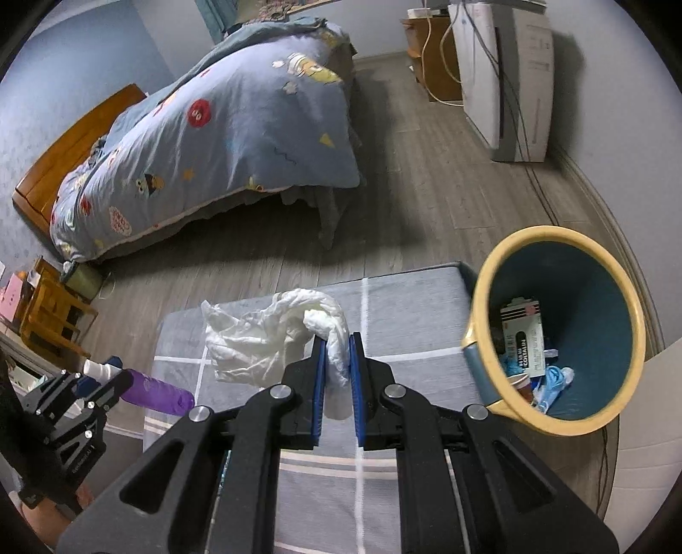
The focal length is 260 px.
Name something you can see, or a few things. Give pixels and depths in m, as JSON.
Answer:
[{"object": "grey checked rug", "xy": [409, 315], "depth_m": 0.299}, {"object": "crumpled white tissue", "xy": [273, 337], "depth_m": 0.126}, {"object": "yellow-rimmed blue bin", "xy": [482, 298], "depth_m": 0.246}]

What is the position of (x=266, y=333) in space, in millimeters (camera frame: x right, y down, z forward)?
(-36, 28, 128)

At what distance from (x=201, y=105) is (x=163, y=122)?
0.16m

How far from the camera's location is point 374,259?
65.3cm

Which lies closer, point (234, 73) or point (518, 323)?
point (518, 323)

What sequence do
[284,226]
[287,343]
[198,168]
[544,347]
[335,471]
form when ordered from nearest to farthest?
1. [287,343]
2. [335,471]
3. [544,347]
4. [198,168]
5. [284,226]

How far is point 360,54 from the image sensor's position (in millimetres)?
2112

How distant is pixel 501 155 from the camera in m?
0.70

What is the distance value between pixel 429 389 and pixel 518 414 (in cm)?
10.1

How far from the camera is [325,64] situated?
2.059 feet

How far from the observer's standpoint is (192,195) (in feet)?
2.16

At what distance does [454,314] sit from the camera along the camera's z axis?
280 millimetres

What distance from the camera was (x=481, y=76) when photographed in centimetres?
56.3

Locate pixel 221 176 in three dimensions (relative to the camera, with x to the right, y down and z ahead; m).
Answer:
(-0.299, -0.266, 0.593)

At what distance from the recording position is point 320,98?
0.44m

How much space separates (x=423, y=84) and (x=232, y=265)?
1.35 meters

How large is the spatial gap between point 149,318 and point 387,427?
3.457 feet

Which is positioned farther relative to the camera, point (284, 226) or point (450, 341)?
point (284, 226)
